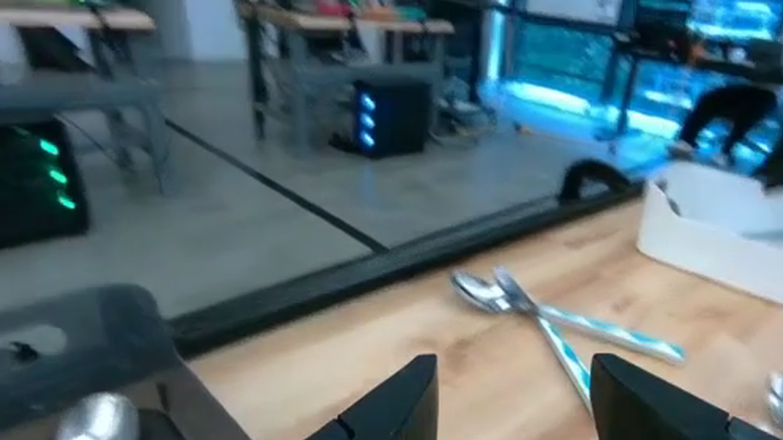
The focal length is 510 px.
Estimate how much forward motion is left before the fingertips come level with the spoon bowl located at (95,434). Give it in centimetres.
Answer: It's 13cm.
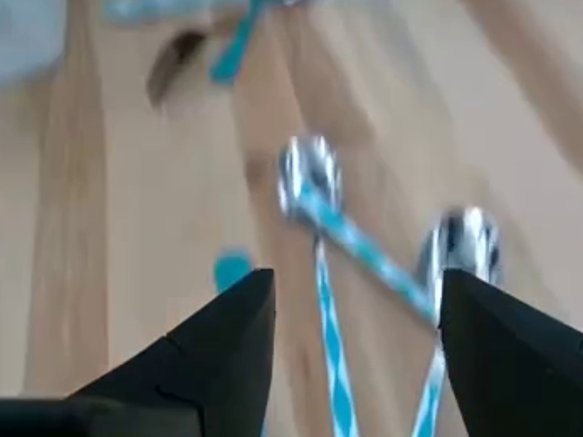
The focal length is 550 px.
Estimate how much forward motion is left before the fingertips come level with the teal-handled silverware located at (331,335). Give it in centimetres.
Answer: It's 12cm.
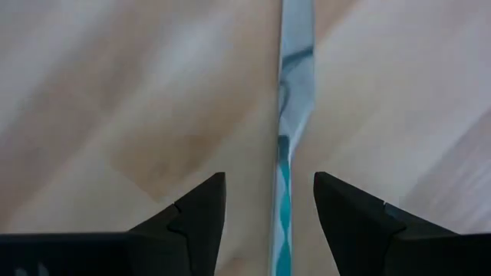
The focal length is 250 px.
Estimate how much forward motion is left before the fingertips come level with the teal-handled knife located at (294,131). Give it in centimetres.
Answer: It's 2cm.
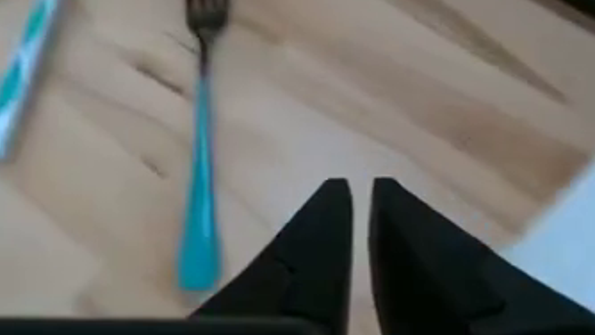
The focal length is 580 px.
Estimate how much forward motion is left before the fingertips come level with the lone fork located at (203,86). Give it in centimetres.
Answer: It's 16cm.
